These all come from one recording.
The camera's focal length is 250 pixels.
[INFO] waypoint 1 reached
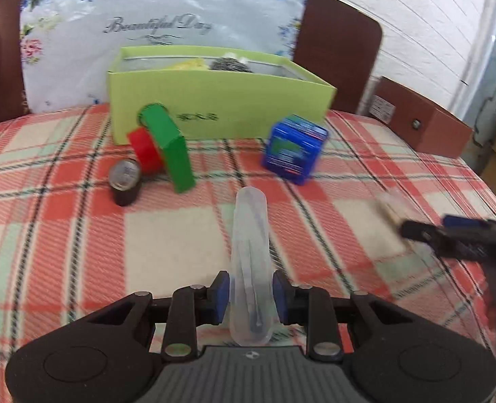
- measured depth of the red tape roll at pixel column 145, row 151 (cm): 21
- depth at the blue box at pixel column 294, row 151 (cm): 25
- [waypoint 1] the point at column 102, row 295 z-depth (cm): 14
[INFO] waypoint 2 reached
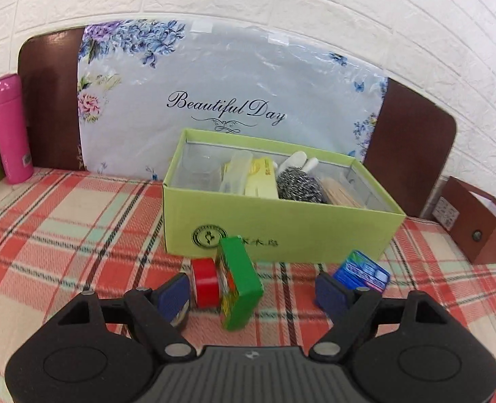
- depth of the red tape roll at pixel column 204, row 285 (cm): 20
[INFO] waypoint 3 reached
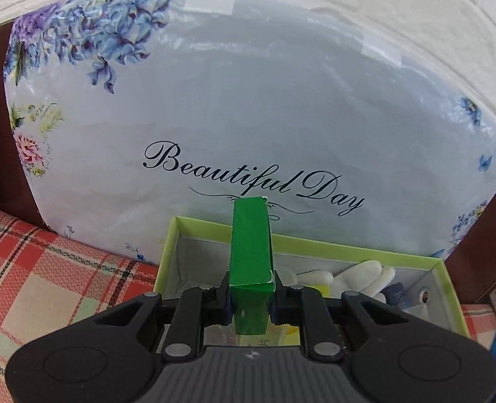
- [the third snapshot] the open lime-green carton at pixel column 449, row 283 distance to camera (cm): 19
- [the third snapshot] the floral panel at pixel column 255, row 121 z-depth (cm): 16
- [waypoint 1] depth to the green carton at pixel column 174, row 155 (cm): 19
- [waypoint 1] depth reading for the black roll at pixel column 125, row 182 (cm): 19
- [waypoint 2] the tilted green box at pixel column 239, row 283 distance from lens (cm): 18
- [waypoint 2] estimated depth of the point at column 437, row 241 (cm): 39
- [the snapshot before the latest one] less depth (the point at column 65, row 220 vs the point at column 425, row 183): point at column 65, row 220
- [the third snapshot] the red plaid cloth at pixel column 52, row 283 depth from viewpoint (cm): 20
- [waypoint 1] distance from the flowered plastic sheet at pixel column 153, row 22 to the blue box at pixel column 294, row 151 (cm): 30
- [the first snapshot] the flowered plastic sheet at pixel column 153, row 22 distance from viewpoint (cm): 30
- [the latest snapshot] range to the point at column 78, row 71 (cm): 13
